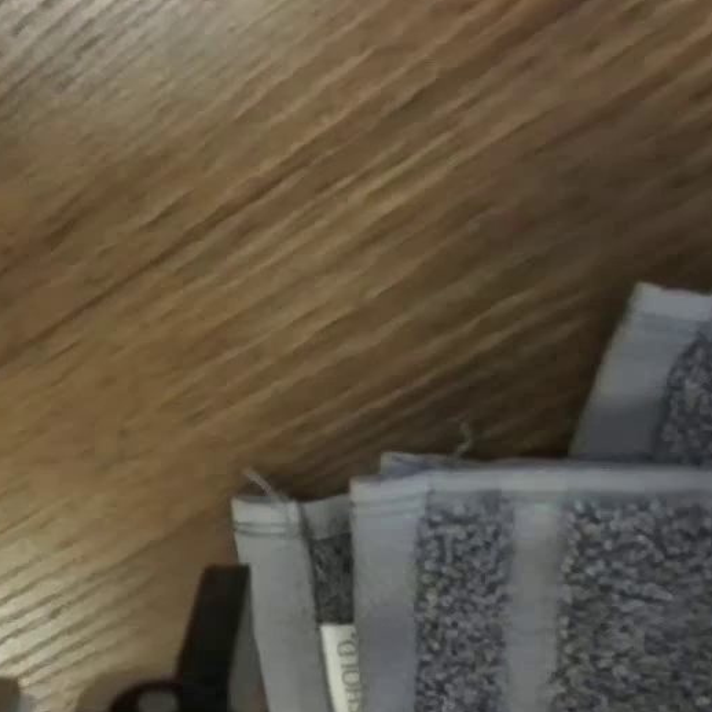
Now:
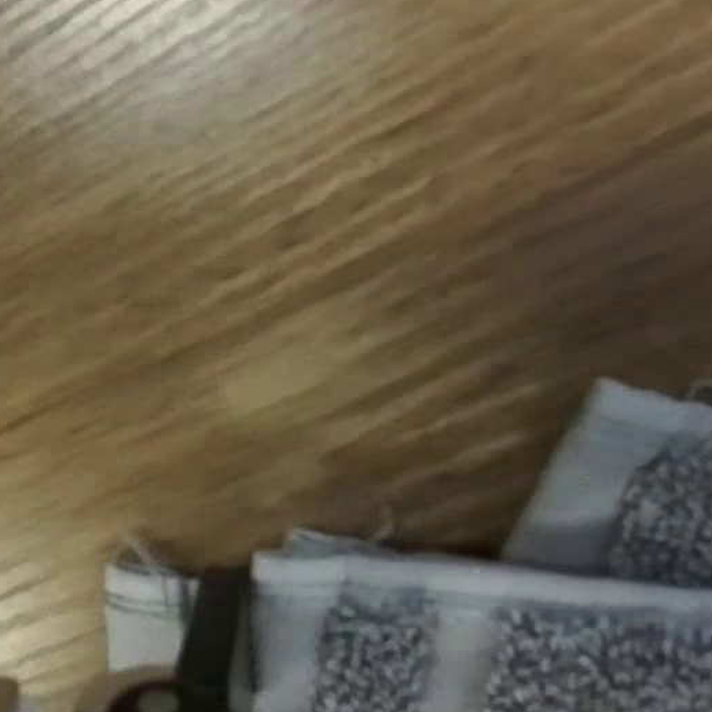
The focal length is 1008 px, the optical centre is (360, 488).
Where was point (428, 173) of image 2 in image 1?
out of view
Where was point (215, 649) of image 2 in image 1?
on the gripper
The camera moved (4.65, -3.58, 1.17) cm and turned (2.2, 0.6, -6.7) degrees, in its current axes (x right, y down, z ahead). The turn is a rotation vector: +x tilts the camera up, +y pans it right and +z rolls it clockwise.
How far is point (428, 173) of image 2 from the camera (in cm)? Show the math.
Same point in image 1: out of view, so can't triangulate
Estimated depth ≈ 15.3 cm
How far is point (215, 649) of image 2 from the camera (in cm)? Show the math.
Same point in image 1: it moves with the camera, so can't triangulate
Estimated depth ≈ 12.9 cm
